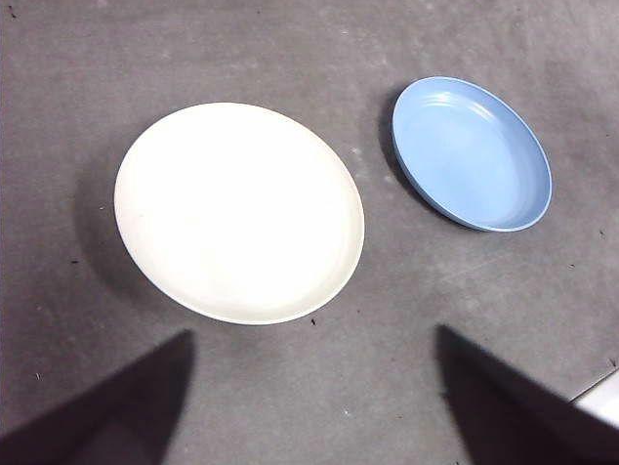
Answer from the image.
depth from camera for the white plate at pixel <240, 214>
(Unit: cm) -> about 38.2 cm
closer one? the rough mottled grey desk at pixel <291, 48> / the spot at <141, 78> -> the spot at <141, 78>
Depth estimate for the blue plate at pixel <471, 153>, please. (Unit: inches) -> about 19.9 in
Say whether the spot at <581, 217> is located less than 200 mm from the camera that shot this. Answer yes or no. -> no
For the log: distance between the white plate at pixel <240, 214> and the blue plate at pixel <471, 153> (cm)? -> about 28.4 cm
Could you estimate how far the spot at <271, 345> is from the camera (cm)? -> about 34.4 cm
